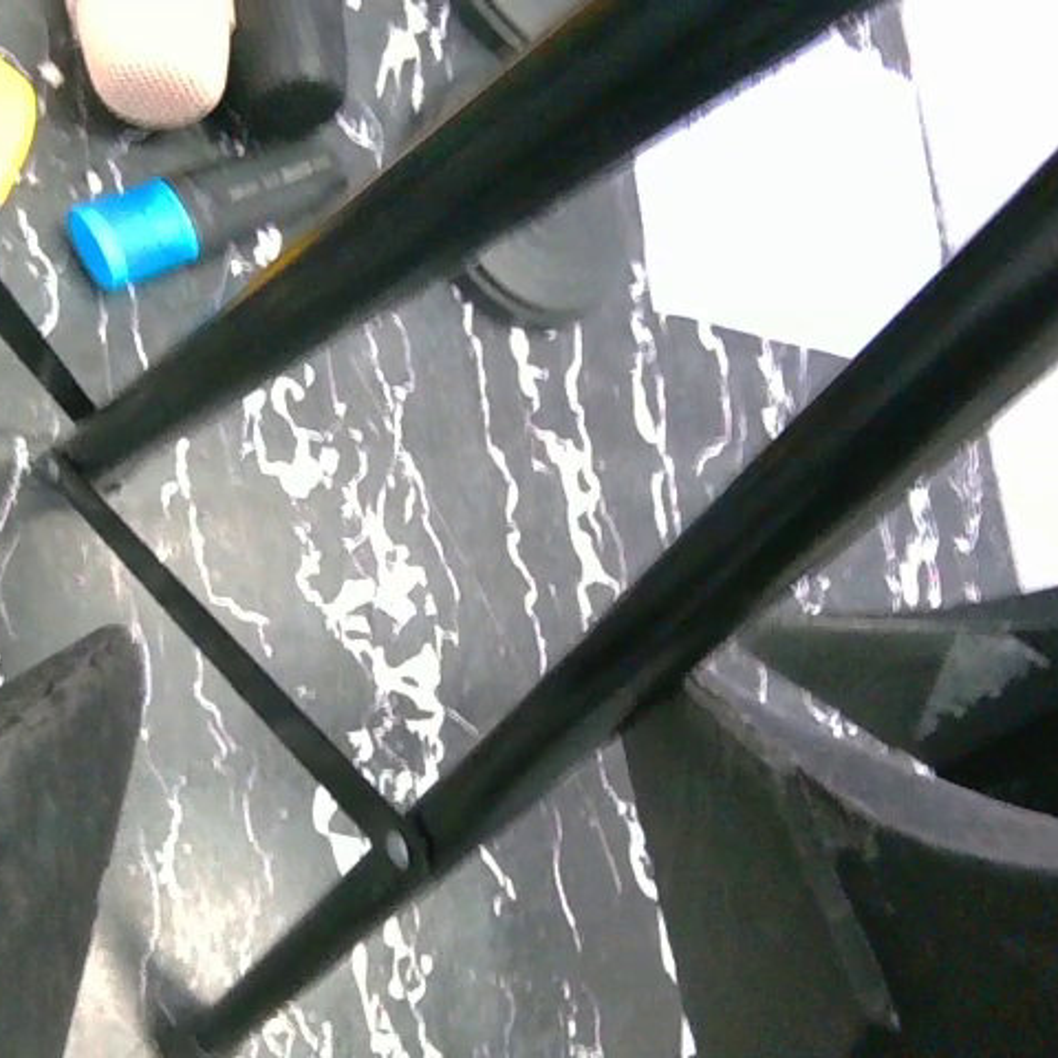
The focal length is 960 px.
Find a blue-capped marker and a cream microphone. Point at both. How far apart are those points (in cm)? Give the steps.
Blue-capped marker: pixel (157, 225), depth ~ 29.1 cm
Cream microphone: pixel (150, 89), depth ~ 28.7 cm
Offset across the image ~ 4.0 cm
Depth offset = 29.1 - 28.7 = 0.4 cm
Straight-line distance = sqrt(offset across the image**2 + depth offset**2) = sqrt(4.0**2 + 0.4**2) = 4.0 cm
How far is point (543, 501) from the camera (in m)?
0.387
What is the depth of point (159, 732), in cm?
28.2
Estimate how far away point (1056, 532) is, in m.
0.641
